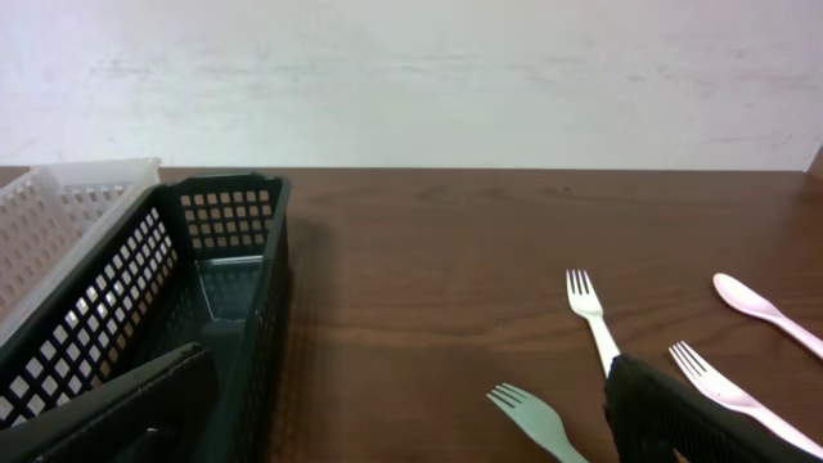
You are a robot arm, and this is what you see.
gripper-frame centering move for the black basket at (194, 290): Left: 20 centimeters, down: 14 centimeters.
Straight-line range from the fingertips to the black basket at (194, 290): 35 centimeters.
